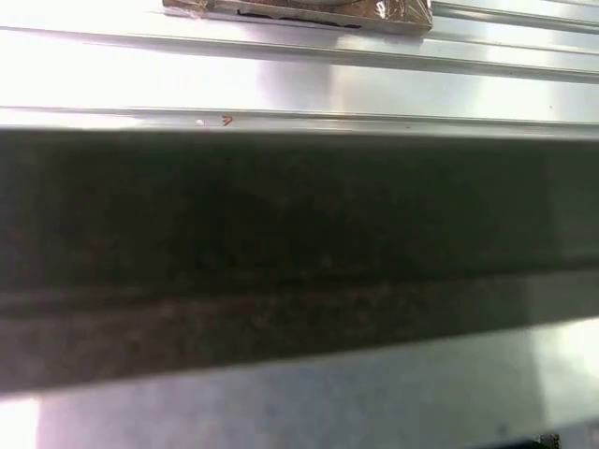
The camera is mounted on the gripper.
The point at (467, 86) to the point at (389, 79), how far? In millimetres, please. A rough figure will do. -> It comes to 55 millimetres.
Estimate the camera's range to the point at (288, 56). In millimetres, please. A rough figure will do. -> About 208 millimetres.
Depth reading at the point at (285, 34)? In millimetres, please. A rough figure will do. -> It's about 211 millimetres away.
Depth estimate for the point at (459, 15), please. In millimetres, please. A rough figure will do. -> About 241 millimetres.
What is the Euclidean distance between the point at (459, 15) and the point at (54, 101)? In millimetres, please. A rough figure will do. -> Somewhere around 245 millimetres.
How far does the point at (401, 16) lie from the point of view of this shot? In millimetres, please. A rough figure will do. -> Its depth is about 221 millimetres.
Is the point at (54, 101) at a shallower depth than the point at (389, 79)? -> yep
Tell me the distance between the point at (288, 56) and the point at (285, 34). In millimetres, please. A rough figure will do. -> Approximately 15 millimetres.
